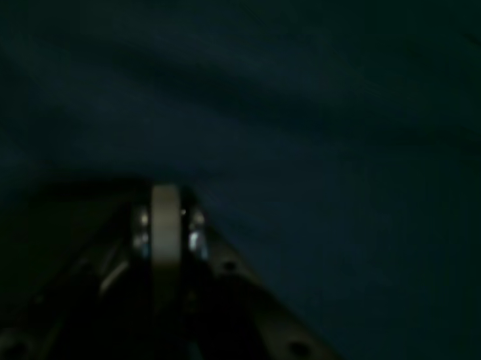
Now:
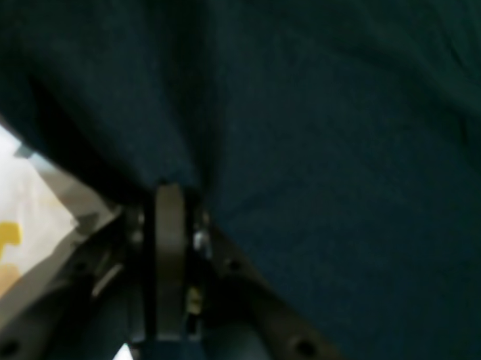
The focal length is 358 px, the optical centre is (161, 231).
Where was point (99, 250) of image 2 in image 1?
on the gripper
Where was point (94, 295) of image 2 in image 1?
on the gripper
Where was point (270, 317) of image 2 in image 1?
on the gripper
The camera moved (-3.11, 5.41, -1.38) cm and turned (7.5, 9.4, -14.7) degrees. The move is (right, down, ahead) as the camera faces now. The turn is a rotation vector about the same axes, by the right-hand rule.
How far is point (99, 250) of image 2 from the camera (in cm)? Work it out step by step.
In image 1: it moves with the camera, so can't triangulate
Depth ≈ 9.2 cm
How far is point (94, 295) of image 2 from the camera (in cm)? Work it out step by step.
In image 1: it moves with the camera, so can't triangulate
Depth ≈ 8.0 cm
